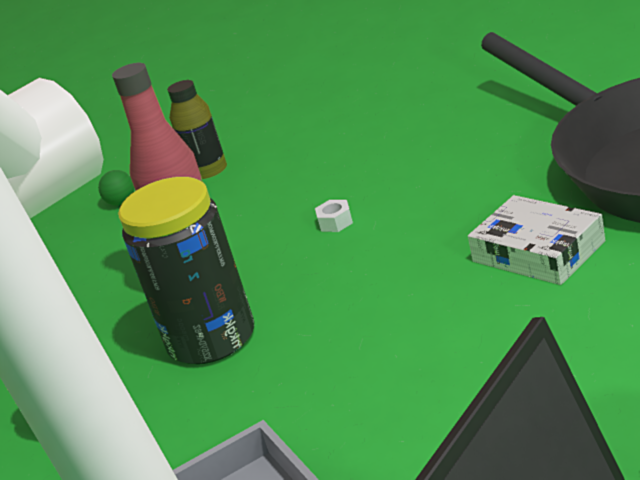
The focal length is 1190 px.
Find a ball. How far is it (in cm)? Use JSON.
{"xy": [115, 187], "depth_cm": 130.4}
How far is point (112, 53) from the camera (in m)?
1.759
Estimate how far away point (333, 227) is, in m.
1.165
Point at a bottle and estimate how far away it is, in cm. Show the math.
Pixel: (196, 127)
Endpoints: (178, 81), (210, 176)
Apparent span = √((210 − 178)² + (176 − 81)²) = 100 px
Real span ≈ 11.1 cm
Depth = focal length × real span / apparent span = 1190 × 11.1 / 100 = 132.1 cm
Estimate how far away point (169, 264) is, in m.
0.972
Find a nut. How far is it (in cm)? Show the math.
Pixel: (333, 215)
Endpoints: (318, 220), (349, 211)
Apparent span = √((349 − 318)² + (220 − 211)²) = 32 px
Real span ≈ 3.1 cm
Depth = focal length × real span / apparent span = 1190 × 3.1 / 32 = 115.3 cm
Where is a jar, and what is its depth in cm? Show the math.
Pixel: (186, 270)
Endpoints: (156, 181), (215, 360)
Apparent span = √((215 − 156)² + (360 − 181)²) = 188 px
Real span ≈ 16.2 cm
Depth = focal length × real span / apparent span = 1190 × 16.2 / 188 = 102.5 cm
